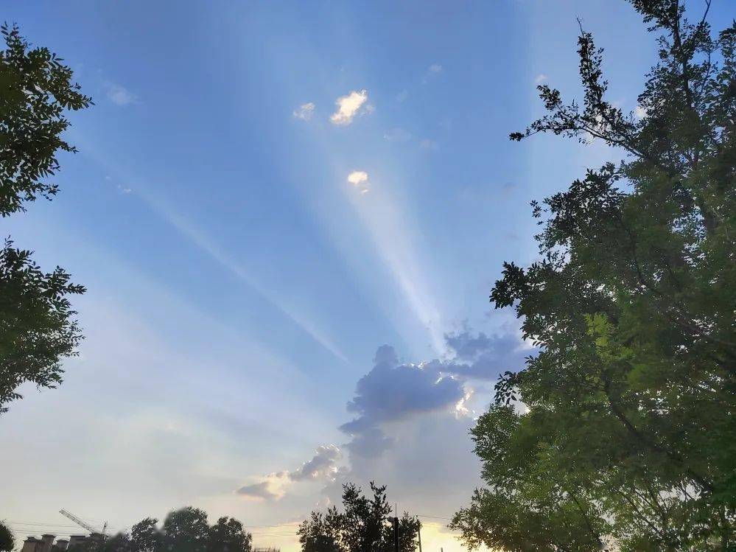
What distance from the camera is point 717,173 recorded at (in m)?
12.1

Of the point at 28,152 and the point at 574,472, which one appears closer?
the point at 28,152

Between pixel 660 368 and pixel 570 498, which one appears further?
pixel 570 498

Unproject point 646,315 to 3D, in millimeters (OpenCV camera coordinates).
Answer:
(7651, 1093, 11500)

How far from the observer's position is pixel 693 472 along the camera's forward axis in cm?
1066

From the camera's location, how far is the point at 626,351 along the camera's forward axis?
11984 millimetres

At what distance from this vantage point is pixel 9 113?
1149 cm

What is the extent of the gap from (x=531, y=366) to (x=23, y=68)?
695 inches

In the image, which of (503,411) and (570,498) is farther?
(503,411)

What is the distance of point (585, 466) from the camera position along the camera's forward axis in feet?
38.8

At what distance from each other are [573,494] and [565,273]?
1441 cm

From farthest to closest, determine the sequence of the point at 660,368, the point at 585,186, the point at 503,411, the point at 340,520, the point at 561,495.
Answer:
the point at 340,520 → the point at 503,411 → the point at 561,495 → the point at 585,186 → the point at 660,368

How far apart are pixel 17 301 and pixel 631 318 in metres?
16.8

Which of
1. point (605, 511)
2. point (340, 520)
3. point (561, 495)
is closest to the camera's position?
point (605, 511)

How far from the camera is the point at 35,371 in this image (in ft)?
72.1

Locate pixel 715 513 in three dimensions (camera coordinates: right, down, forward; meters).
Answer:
(9.44, 6.44, 11.37)

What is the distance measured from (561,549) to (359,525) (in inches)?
752

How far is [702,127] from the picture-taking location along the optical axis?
1324cm

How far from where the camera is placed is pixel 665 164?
1523 centimetres

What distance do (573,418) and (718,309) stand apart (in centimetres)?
454

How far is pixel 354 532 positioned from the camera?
36.8 m

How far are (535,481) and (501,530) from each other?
5.03 metres

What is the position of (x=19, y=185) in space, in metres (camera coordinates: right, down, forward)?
(-10.09, -2.62, 12.12)
